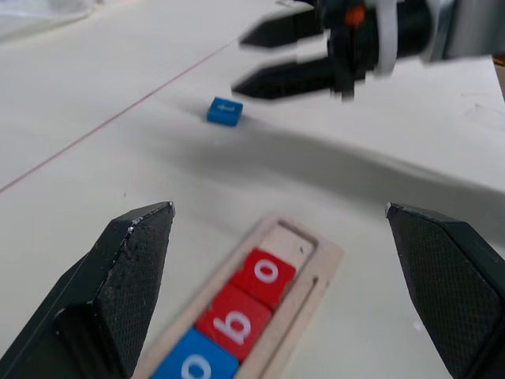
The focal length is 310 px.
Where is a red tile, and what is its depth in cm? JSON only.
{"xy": [233, 321], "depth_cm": 16.6}
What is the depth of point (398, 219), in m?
0.095
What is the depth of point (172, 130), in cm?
27.7
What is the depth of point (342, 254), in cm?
21.0
